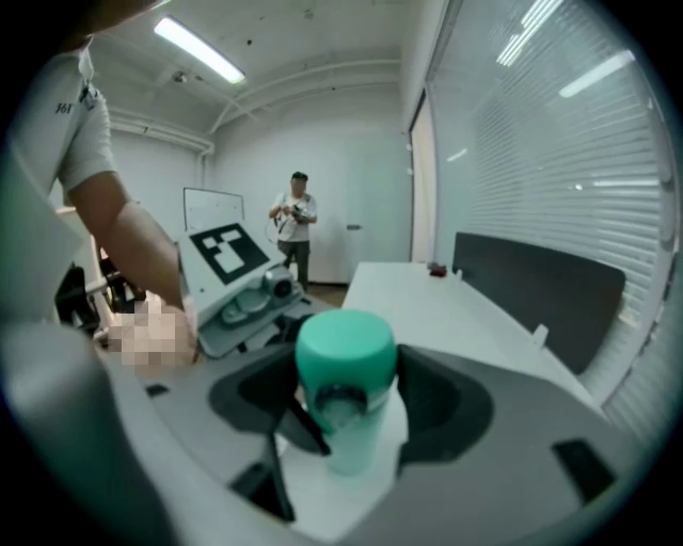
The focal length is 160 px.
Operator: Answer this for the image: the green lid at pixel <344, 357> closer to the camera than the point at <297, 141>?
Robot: Yes.
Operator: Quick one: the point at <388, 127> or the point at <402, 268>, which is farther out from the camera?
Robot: That would be the point at <388, 127>.
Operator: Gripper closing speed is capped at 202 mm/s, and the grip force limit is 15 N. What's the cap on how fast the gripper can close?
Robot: The gripper's closing speed is capped at 202 mm/s.
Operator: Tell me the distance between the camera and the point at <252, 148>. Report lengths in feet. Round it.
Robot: Estimated at 8 feet.
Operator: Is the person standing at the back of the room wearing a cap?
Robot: Yes, the person at the back has a dark cap on.
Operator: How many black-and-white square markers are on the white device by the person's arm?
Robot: Just one
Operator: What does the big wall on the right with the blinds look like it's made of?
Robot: It looks like it's made of glass.
